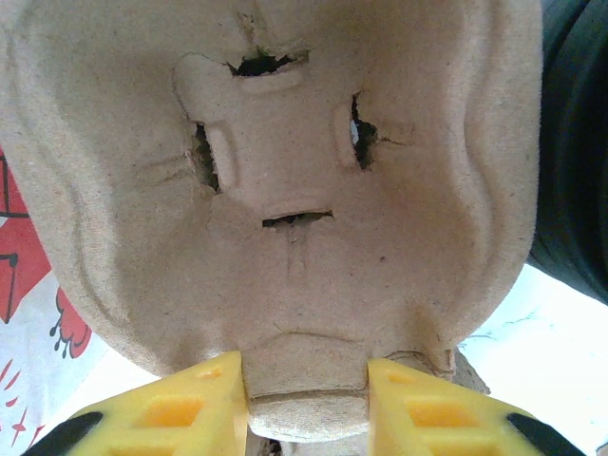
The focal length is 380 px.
**Question:** What's the camera's distance to the point at (354,394), in centimeters?
**Answer:** 8.7 cm

**Question:** what depth is the brown pulp cup carrier at (285,190) at
In centimeters, please.
**Answer:** 11.1 cm

**Question:** Range to the point at (510,116), in centimeters?
**Answer:** 6.9 cm

**Question:** In three-dimensional space, how far apart are the point at (591,28) and the brown pulp cup carrier at (285,190), in centimeters?
**Answer:** 7.5 cm

**Question:** Range to the point at (591,28), in centimeters?
**Answer:** 6.3 cm

**Question:** I wonder if the point at (432,27) is further away from the camera than the point at (7,242).
**Answer:** no

**Question:** How much distance lies between the point at (7,242) and the point at (182,16), point to point, in centimeters?
**Answer:** 8.1 cm

